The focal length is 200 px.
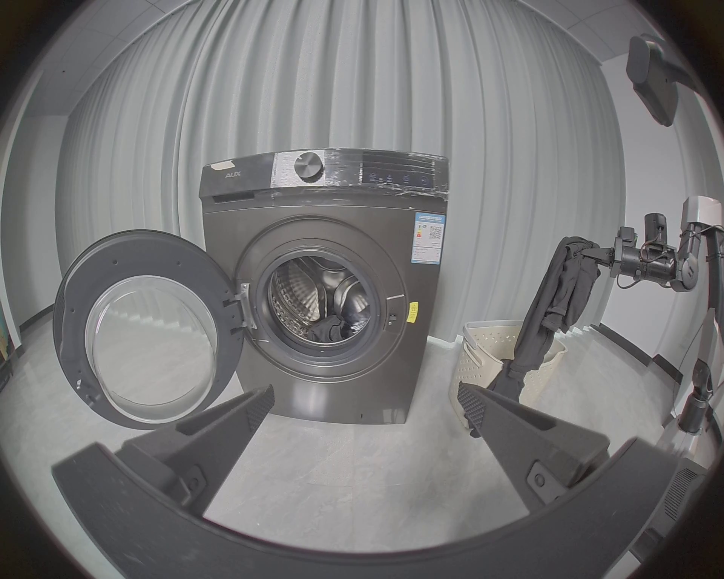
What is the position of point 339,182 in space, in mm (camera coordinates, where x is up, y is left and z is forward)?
(214, 45, 364)

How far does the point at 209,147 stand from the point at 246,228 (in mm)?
874

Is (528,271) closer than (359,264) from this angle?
No

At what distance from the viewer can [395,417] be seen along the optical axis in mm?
609

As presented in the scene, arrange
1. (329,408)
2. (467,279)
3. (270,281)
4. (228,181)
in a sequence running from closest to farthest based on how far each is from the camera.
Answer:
(228,181)
(270,281)
(329,408)
(467,279)

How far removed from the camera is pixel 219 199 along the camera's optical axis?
38.1cm

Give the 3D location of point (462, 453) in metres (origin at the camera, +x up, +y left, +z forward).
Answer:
(-0.571, -0.349, 0.500)

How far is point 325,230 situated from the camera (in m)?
0.416

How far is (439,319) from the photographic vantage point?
3.750 feet

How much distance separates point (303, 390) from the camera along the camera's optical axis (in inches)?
22.32

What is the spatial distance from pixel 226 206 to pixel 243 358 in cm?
44.0

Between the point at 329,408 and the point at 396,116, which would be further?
the point at 396,116

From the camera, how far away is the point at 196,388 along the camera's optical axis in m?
0.354

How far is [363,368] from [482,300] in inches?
35.34

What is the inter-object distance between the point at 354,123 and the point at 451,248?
79.9cm

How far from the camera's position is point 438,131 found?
0.742m

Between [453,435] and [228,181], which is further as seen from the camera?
[453,435]

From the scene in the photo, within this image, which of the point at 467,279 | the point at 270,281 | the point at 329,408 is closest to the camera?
the point at 270,281

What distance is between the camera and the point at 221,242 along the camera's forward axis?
0.418 metres

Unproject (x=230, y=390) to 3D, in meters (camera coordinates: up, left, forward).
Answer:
(-0.449, 0.576, 0.700)

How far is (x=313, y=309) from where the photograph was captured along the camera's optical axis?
79.5 cm

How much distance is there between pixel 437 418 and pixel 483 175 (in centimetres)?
114.4

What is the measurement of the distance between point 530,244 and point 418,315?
1.114 m
